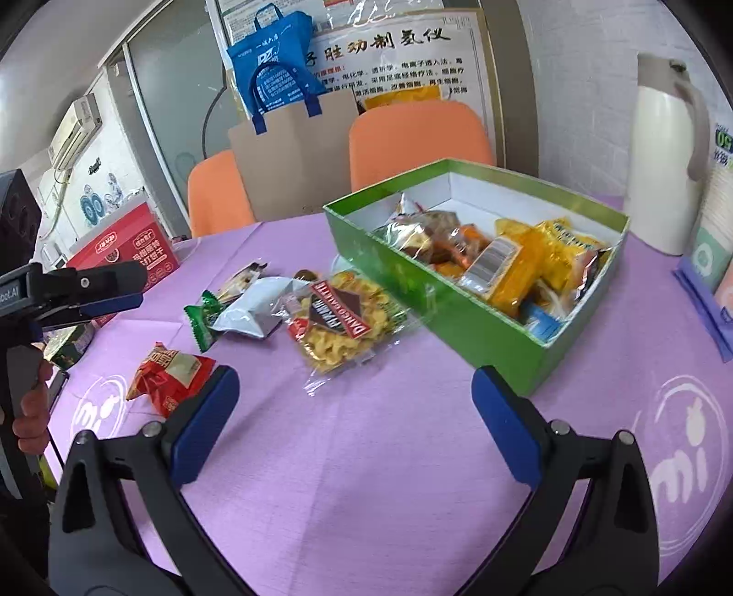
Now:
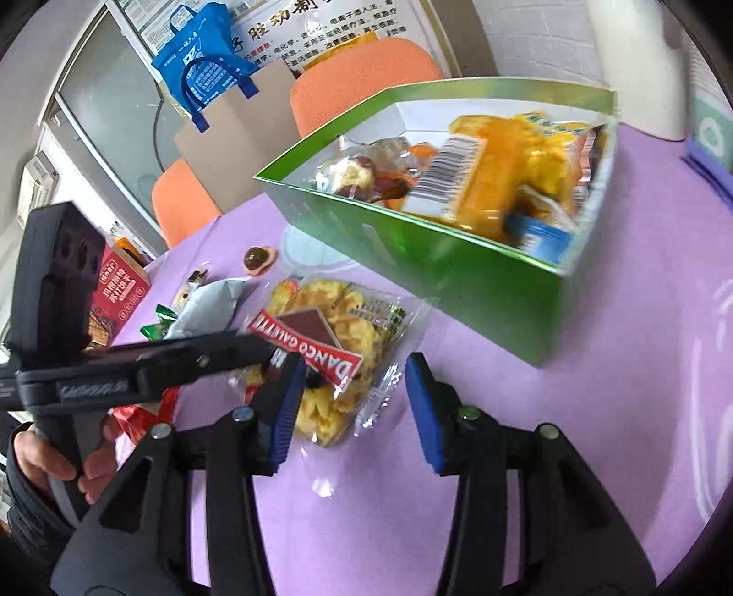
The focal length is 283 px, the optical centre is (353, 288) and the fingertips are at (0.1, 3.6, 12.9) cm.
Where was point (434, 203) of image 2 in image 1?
[478, 284]
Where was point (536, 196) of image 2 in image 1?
[544, 289]
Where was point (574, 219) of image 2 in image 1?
[565, 311]
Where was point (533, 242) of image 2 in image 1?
[535, 323]
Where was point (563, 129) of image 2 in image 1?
[578, 242]
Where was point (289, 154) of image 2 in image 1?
[356, 196]
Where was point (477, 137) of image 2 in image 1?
[516, 243]
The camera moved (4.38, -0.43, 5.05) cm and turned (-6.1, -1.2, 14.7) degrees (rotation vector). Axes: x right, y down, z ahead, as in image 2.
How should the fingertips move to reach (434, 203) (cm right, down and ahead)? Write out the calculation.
In image 1: (478, 284)
Lens distortion: too large to triangulate
Estimated depth ≈ 11.2 cm
Right of the camera ≈ 3.4 cm
Down from the camera ≈ -3.6 cm
From the fingertips = (right, down, depth) - fingertips = (3.4, -3.6, 11.2) - (0.1, 3.6, 12.9) = (3.3, -7.2, -1.7) cm
Would closing now pinch that exact spot? no
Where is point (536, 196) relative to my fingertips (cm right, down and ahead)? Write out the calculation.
In image 1: (544, 289)
Lens distortion: too large to triangulate
Estimated depth ≈ 14.5 cm
Right of the camera ≈ 11.6 cm
Down from the camera ≈ -5.9 cm
From the fingertips = (right, down, depth) - fingertips = (11.6, -5.9, 14.5) - (0.1, 3.6, 12.9) = (11.5, -9.5, 1.6) cm
Would closing now pinch that exact spot? no
